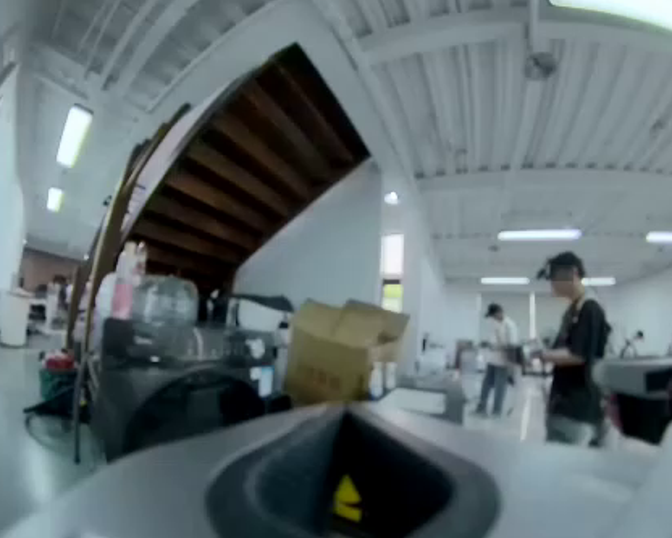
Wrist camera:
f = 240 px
Depth of the spot at [469, 149] from the viewer?
=> Approx. 2.07 meters
Find the distance between the spot at [464, 257] and the camera.
=> Approx. 4.05 meters
Between the spot at [168, 235] and the spot at [406, 231], which is further from where the shot was taken?
=> The spot at [406, 231]
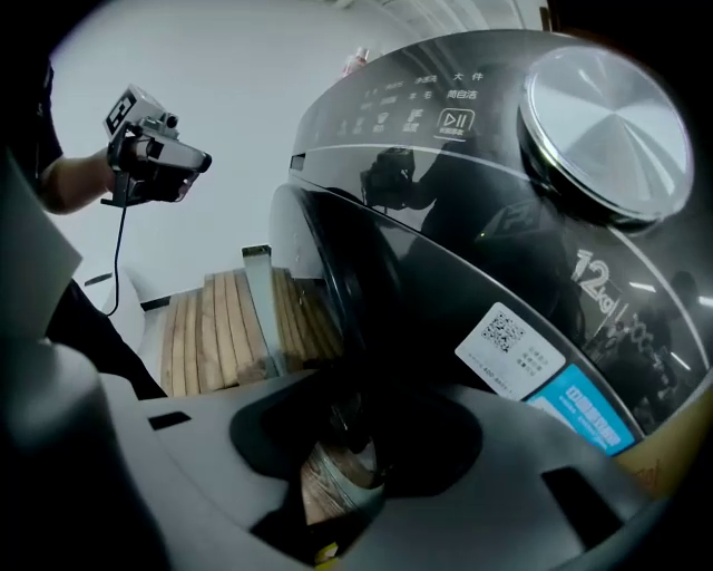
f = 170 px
Depth of the spot at [462, 279] from the viewer?
=> Approx. 0.07 meters
Find the distance between the spot at [435, 278] and the camera.
=> Approx. 0.08 meters
Between the spot at [250, 352] and the spot at [364, 211], which is further from where the shot was taken?
=> The spot at [250, 352]
